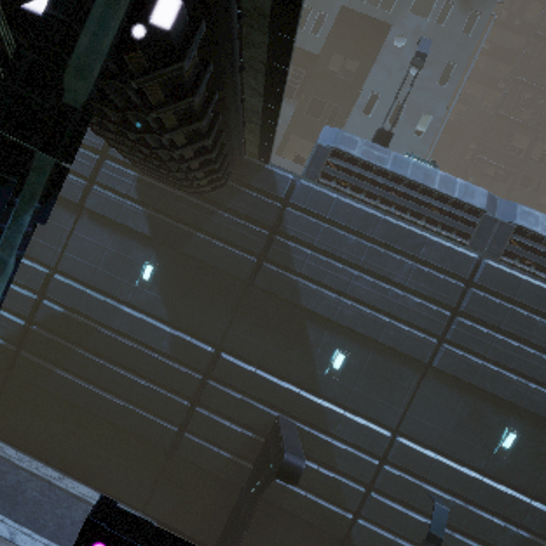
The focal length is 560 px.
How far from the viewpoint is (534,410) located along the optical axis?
18198mm

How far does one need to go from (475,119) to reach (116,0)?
189 ft

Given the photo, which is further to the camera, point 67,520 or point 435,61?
point 435,61

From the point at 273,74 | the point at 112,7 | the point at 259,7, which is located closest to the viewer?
the point at 112,7

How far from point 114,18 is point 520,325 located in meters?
16.2

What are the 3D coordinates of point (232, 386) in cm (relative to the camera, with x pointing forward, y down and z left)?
(1780, 357, 137)

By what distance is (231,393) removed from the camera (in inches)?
699

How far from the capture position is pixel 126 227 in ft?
57.5

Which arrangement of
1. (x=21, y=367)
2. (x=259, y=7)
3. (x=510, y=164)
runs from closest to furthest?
(x=259, y=7) → (x=21, y=367) → (x=510, y=164)

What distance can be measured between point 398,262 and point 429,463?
6156 millimetres

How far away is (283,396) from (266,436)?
146 centimetres

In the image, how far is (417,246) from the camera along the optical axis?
17.9m

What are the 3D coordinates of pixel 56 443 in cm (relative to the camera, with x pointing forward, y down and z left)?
(1773, 568, 723)

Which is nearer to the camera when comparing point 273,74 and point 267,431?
point 273,74

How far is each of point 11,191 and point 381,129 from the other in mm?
17849

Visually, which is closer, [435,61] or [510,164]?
[435,61]

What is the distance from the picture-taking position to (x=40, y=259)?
1757cm

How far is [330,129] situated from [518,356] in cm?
899

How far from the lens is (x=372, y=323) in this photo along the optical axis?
1792 centimetres

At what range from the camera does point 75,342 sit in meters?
17.5

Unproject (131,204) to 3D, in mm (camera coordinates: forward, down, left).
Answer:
(17477, -2219, 4613)

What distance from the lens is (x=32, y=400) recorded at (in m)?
17.7

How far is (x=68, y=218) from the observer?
17.6 metres
